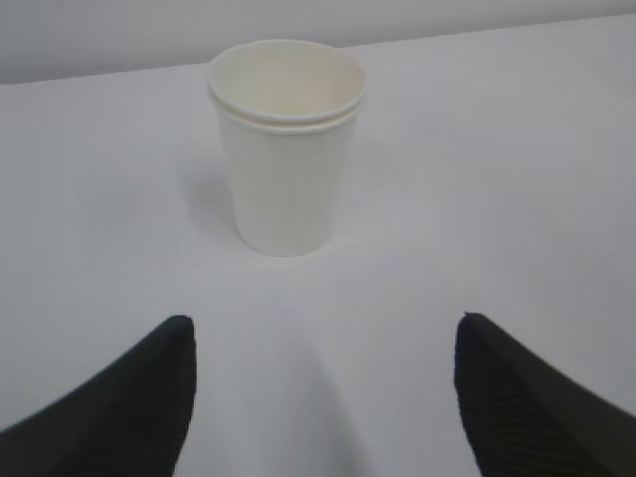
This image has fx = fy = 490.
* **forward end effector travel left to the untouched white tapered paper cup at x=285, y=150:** 9.3 centimeters.
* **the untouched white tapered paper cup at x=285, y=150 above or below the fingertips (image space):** Above.
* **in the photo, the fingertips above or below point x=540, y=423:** Above.
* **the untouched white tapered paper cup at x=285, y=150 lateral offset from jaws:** 1.6 centimeters left.
